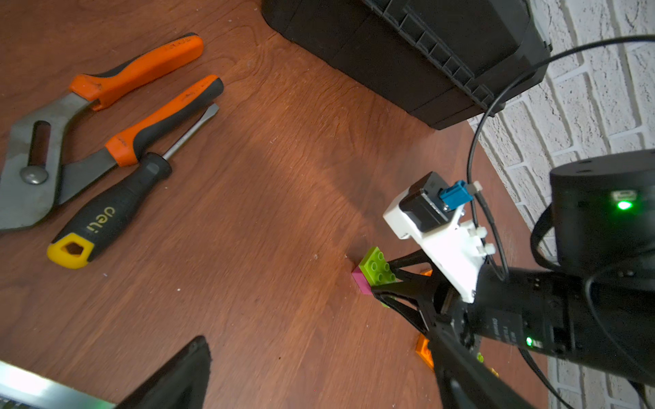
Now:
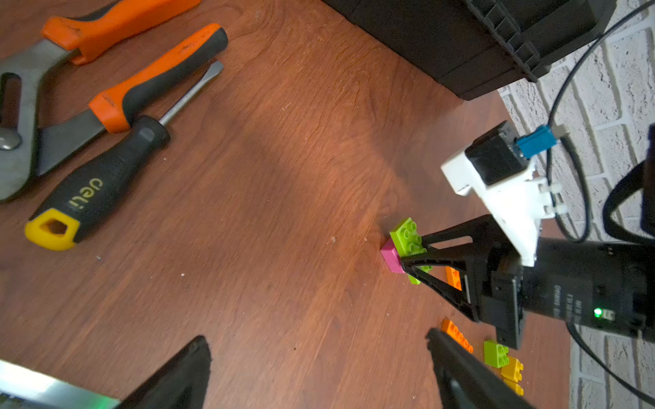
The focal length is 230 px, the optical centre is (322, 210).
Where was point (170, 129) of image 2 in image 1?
[171, 162]
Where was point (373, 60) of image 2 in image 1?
[351, 97]
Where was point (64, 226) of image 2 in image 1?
[81, 248]
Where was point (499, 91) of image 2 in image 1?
[469, 121]
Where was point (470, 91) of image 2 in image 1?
[440, 122]
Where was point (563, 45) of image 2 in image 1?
[511, 88]
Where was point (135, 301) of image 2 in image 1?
[136, 314]
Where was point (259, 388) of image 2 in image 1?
[246, 395]
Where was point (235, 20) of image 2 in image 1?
[230, 68]
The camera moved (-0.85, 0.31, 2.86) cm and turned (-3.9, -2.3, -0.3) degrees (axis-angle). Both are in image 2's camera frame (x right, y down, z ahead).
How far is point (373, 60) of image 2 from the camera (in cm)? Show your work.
In image 1: (351, 97)
Lens distortion: small, but non-square pixels can throw off triangulation
Depth: about 29.7 cm
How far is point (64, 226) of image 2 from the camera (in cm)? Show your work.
In image 1: (81, 248)
Lens distortion: small
Corrected for the turn = (81, 248) rotated by (3.9, 2.3, 0.3) degrees = (101, 230)
Shift in x = 101 - 64 = 37 px
Pixels from centre = 101 - 322 = -221 px
Depth = (focal length * move right - pixels from centre * move ahead) / shift = (230 * (-0.85) - (-221) * 2.86) / 37 = (-195.5 - (-632.06)) / 37 = 436.56 / 37 = 11.8 cm
